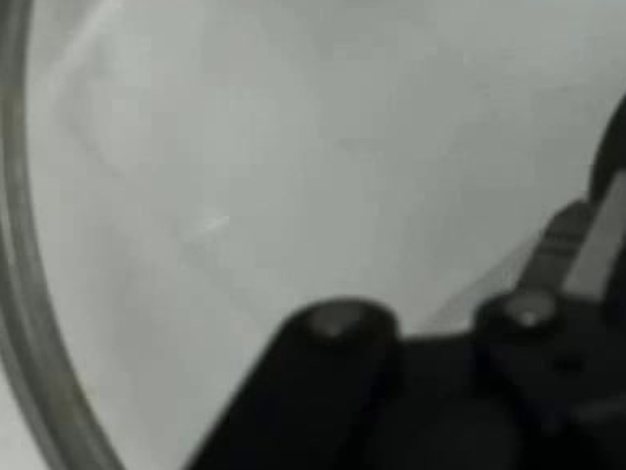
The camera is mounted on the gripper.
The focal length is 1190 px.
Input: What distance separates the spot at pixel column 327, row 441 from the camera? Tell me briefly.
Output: 4.2 in.
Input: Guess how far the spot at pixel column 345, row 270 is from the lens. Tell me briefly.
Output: Roughly 10.4 in.
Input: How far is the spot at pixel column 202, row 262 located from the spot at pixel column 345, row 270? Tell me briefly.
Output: 1.2 in
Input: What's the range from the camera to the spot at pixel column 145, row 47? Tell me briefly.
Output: Approximately 10.1 in.
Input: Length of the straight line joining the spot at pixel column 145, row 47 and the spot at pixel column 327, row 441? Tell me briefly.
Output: Roughly 6.5 in.
